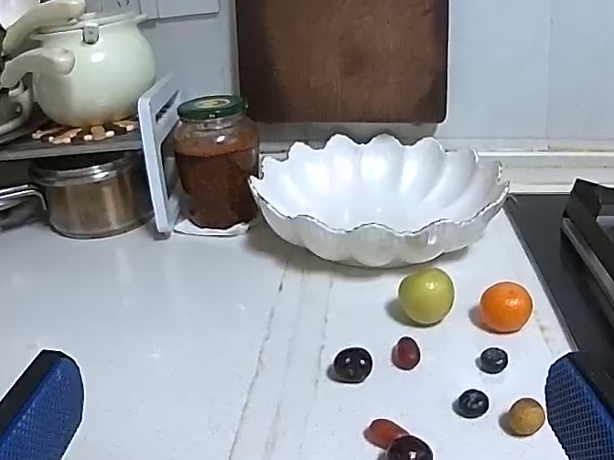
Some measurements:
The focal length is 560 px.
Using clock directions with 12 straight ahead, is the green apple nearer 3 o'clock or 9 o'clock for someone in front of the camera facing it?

9 o'clock

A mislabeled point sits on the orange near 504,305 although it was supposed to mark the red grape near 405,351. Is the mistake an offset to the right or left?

right

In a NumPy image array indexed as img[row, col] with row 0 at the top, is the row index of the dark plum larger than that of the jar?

yes

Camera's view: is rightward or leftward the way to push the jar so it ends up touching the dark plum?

rightward

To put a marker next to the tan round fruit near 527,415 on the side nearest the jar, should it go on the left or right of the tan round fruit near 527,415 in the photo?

left

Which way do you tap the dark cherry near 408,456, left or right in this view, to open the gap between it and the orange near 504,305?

left

